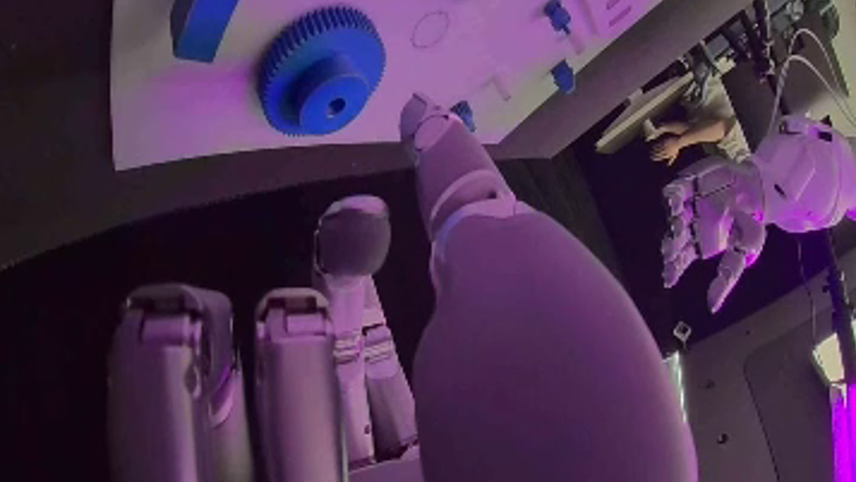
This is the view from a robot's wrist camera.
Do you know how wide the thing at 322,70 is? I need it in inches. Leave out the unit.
2.3
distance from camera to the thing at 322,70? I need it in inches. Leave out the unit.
4.7
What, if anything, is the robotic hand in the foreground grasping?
The robotic hand in the foreground is not grasping anything.
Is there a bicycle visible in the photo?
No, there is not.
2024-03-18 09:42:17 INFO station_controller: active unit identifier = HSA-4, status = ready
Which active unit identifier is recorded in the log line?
The active unit identifier recorded in the log line is HSA-4.
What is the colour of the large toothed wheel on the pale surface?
The large toothed wheel is blue.
